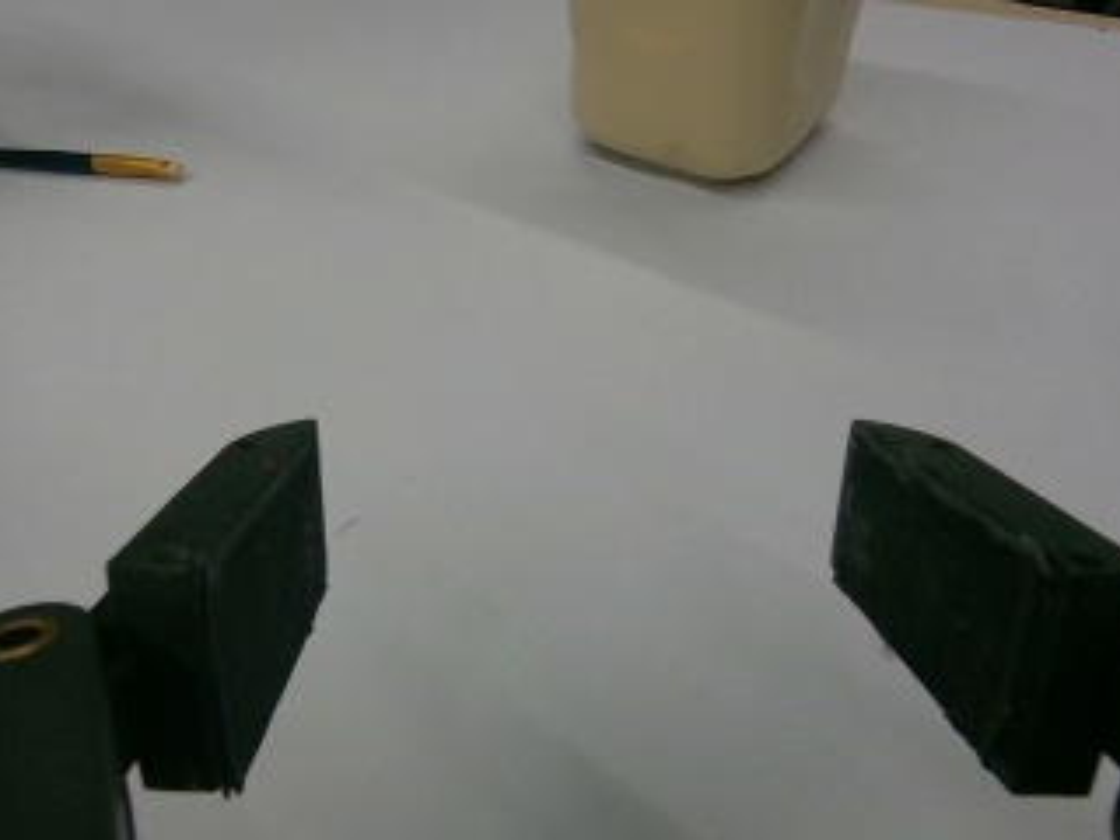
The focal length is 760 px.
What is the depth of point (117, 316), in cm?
24.4
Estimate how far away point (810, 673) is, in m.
0.15
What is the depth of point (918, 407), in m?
0.20
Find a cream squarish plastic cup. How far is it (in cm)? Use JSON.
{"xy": [708, 78], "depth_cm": 24.0}
